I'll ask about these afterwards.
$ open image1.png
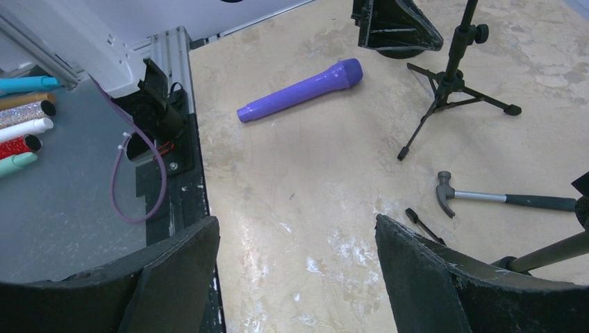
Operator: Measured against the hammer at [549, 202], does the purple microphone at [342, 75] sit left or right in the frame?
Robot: Left
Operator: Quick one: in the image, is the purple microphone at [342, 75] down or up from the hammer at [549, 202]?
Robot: Up
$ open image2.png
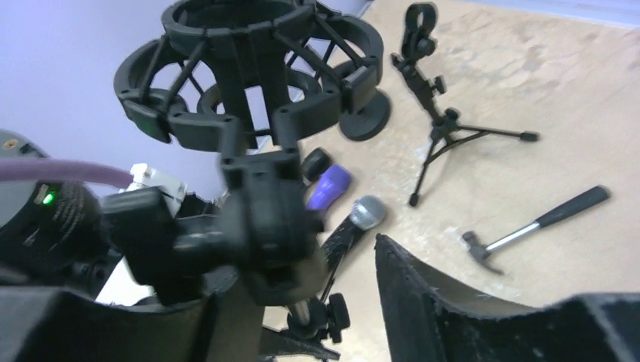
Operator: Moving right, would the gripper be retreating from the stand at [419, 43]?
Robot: No
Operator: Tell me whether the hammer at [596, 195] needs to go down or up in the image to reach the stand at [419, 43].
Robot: Up
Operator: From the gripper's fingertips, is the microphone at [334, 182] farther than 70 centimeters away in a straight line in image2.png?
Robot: No
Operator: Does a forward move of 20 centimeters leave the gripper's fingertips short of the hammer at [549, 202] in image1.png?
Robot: No
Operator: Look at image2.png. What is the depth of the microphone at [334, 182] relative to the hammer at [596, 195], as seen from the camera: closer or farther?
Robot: Farther
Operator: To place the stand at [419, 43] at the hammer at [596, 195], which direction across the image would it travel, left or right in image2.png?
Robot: Right
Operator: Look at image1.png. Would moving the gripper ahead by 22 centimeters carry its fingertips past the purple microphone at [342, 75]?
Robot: No
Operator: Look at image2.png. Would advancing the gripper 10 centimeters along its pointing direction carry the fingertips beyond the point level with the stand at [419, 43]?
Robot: No
